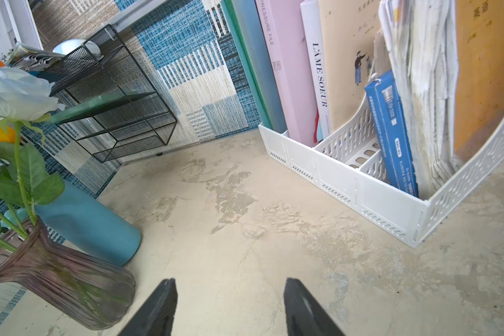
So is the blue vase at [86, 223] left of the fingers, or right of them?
Left

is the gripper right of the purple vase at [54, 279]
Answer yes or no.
Yes

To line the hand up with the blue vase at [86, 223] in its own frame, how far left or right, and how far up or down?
Left 11.4 in, down 6.7 in

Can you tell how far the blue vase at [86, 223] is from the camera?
15.9 in

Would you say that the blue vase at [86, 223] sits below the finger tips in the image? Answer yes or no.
No

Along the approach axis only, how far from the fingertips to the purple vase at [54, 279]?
5.8 in

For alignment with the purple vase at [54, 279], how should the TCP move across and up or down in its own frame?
Left 10.7 in, down 7.2 in

